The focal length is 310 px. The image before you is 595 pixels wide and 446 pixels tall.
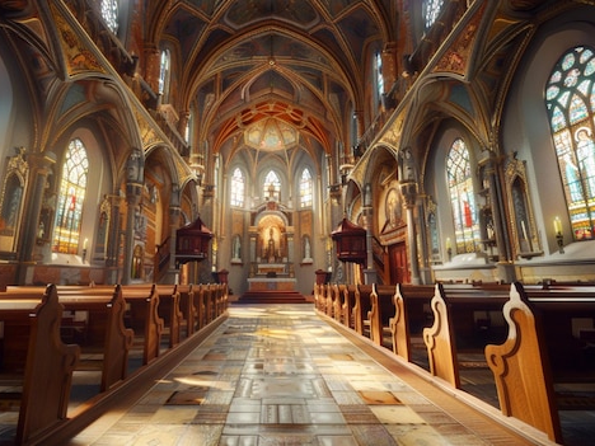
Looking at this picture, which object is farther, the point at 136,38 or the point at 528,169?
the point at 136,38

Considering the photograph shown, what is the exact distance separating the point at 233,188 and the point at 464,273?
17.3 m

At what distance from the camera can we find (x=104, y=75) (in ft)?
24.9

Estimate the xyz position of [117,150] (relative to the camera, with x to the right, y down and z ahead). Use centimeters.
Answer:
(-664, -266, 1094)

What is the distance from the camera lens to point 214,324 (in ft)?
21.9

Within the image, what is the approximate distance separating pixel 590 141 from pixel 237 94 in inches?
676

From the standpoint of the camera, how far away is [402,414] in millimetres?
2391

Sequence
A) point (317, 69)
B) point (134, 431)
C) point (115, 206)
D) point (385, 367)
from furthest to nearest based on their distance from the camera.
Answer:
point (317, 69) → point (115, 206) → point (385, 367) → point (134, 431)

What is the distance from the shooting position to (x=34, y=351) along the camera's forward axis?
1.62m

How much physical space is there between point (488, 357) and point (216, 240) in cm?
1849

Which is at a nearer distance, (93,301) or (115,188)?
(93,301)

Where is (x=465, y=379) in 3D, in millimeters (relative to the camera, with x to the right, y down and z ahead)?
(1666, 1568, 3289)

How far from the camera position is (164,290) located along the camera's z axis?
216 inches

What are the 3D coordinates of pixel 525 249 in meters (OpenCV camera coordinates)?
(5.41, 0.64, 7.99)

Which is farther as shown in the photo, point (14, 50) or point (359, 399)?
point (14, 50)

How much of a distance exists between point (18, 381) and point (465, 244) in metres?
10.9

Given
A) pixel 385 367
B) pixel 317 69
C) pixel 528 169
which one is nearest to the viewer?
pixel 385 367

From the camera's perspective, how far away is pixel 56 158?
823 centimetres

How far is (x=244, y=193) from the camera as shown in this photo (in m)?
24.0

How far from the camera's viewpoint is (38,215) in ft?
24.6

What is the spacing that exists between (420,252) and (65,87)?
462 inches

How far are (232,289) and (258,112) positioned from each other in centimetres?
1239

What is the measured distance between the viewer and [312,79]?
749 inches
